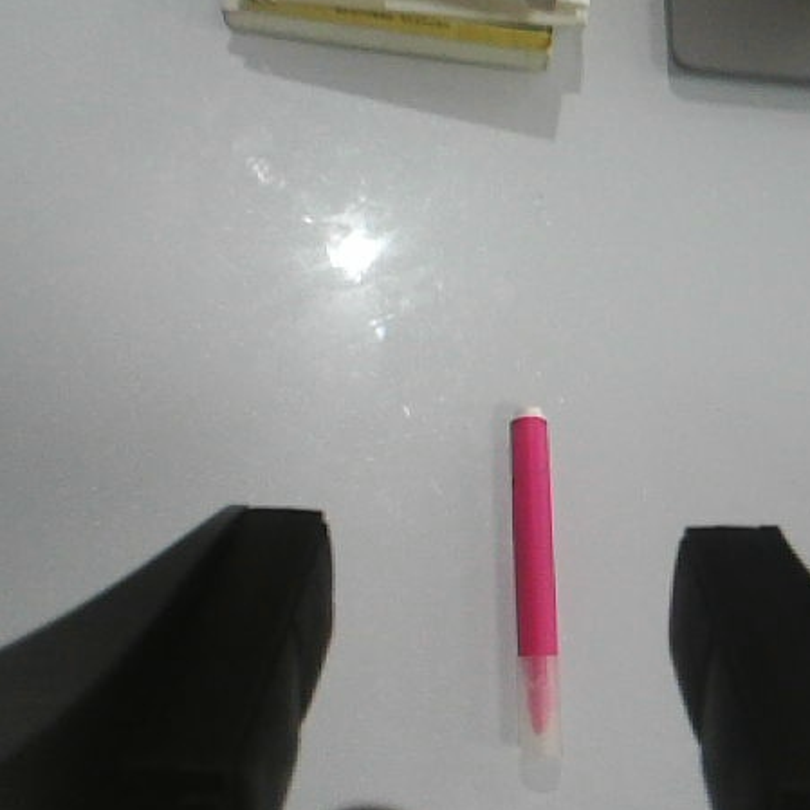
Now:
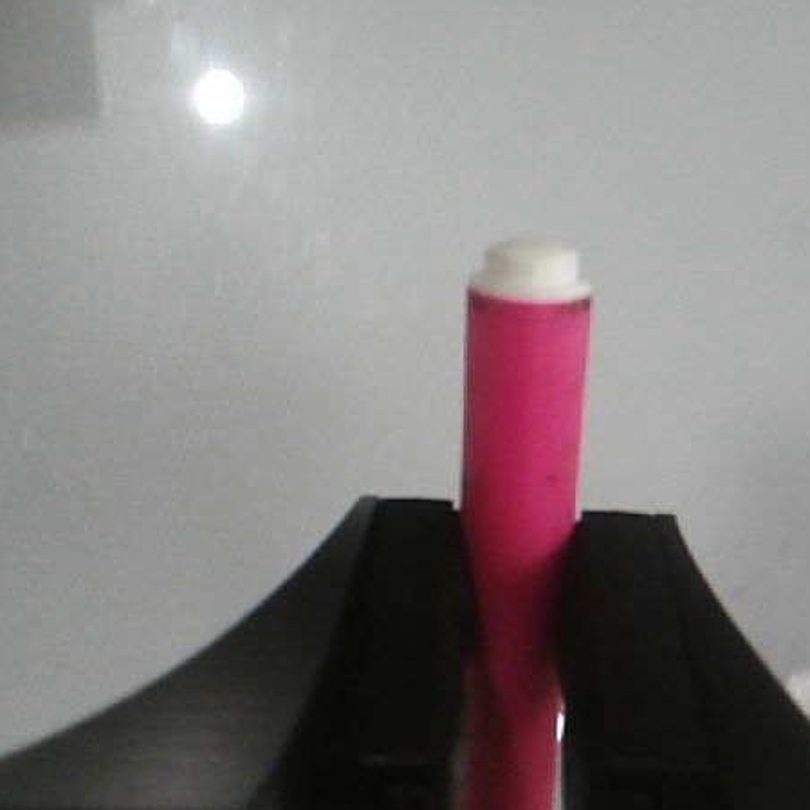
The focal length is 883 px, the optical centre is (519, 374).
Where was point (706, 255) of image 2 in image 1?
out of view
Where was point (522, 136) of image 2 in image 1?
[772, 201]
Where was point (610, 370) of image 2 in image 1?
[796, 334]
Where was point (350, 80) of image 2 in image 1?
[687, 149]
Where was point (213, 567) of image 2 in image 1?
[556, 368]
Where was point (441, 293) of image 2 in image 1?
[710, 266]
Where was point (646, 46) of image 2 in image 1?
out of view
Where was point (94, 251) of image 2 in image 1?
[535, 193]
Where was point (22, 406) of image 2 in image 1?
[479, 257]
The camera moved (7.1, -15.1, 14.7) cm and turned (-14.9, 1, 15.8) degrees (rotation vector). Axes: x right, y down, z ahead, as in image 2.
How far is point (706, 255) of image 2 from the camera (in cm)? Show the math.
Same point in image 1: out of view, so can't triangulate
Depth by eye ~ 23.9 cm
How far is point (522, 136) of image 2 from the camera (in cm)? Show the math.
Same point in image 1: (772, 201)
Lens distortion: small
Corrected for the turn = (772, 201) rotated by (14.9, -1, -15.8) degrees = (685, -122)
Parallax in y = -122 - 136 = -258 px
Pixels from centre = -122 - 374 = -496 px
Depth = (focal length * move down - pixels from centre * move ahead) / parallax = (883 * (-15.1) - (-496) * 14.7) / (-258) = (-13333.3 - (-7291.2)) / (-258) = -6042.1 / (-258) = 23.4 cm
